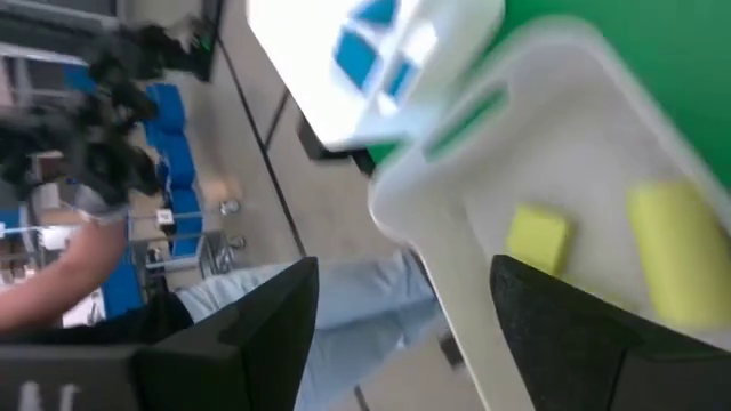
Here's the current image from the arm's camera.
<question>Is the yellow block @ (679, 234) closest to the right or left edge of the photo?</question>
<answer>Right</answer>
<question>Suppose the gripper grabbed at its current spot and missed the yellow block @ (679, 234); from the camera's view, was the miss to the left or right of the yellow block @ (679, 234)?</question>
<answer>Left</answer>
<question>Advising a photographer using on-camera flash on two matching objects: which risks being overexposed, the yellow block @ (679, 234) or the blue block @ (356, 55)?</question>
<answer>The yellow block</answer>
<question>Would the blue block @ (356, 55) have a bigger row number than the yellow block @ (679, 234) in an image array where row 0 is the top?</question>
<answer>No</answer>
